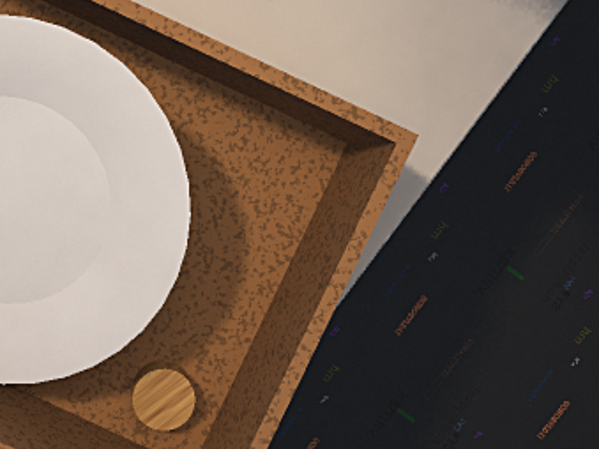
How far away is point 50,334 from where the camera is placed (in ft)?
1.802

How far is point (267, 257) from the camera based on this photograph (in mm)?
670

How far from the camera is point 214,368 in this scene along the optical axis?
0.669 meters

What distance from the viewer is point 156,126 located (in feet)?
1.693

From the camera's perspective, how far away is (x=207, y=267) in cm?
66.1

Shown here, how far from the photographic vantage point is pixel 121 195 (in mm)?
535
